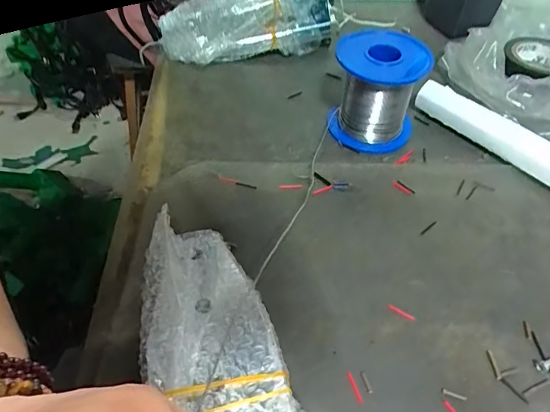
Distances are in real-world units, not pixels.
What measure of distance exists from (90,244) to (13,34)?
35.38 inches

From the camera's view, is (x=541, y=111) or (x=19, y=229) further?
(x=19, y=229)

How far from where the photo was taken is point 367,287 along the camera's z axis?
0.247 meters

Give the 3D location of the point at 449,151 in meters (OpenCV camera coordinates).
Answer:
(0.132, -0.042, 0.322)

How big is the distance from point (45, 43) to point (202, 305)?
54.33 inches

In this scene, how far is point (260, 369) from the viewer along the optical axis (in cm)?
19.1

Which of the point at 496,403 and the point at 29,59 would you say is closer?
the point at 496,403

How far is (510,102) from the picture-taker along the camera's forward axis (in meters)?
0.344

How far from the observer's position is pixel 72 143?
142.6cm

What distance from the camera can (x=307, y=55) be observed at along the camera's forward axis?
0.410 metres

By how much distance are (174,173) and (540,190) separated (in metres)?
0.254

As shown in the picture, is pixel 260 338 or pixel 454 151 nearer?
pixel 260 338

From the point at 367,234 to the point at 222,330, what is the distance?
114 mm

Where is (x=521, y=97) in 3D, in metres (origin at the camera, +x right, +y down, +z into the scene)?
(0.200, -0.088, 0.344)

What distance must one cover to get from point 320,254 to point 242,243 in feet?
0.159

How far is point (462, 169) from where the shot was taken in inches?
12.12

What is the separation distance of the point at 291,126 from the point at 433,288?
167 mm

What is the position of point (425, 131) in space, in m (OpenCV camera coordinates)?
(0.121, -0.060, 0.343)

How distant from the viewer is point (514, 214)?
28.2 centimetres

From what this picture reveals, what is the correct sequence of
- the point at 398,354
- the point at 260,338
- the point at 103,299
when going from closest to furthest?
1. the point at 260,338
2. the point at 398,354
3. the point at 103,299

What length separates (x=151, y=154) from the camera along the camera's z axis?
315 millimetres

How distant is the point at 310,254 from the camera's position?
260 millimetres

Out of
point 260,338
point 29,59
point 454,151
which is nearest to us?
point 260,338
